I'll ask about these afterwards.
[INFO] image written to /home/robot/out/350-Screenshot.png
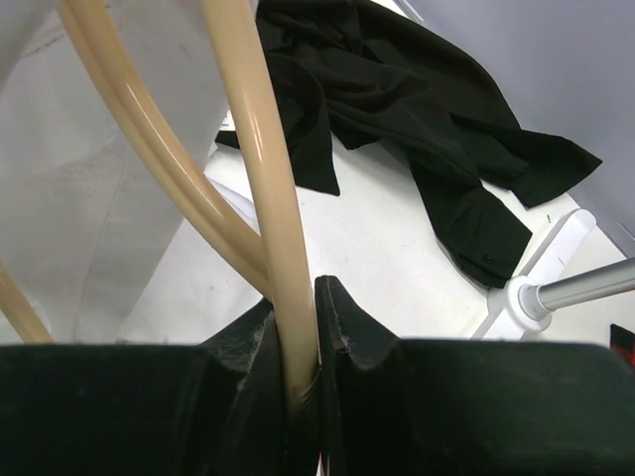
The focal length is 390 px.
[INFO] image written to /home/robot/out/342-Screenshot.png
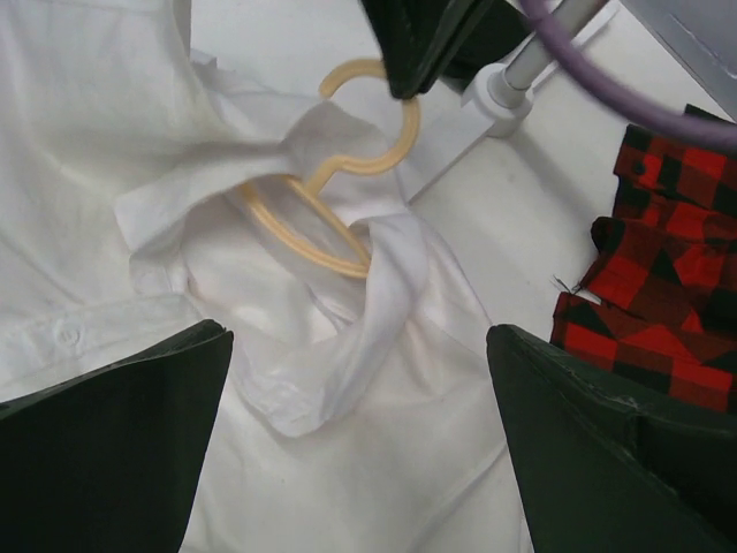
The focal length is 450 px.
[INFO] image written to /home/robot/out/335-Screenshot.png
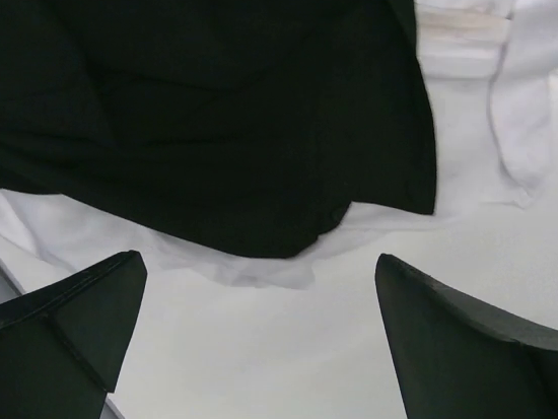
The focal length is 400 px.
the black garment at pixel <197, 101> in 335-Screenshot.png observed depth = 209 mm
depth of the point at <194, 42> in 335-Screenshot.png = 188 mm
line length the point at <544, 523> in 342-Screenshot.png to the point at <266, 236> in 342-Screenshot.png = 254 mm
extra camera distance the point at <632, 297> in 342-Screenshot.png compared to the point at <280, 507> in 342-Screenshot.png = 90 mm
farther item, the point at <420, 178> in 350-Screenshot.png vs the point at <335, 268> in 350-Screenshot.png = the point at <420, 178> in 350-Screenshot.png
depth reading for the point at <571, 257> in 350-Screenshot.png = 439 mm
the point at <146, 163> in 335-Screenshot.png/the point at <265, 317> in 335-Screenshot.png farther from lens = the point at <265, 317> in 335-Screenshot.png
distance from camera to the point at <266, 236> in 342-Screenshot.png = 317 mm
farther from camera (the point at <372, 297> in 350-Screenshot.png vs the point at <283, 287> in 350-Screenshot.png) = the point at <372, 297> in 350-Screenshot.png
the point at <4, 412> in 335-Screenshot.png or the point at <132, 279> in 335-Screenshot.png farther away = the point at <132, 279> in 335-Screenshot.png
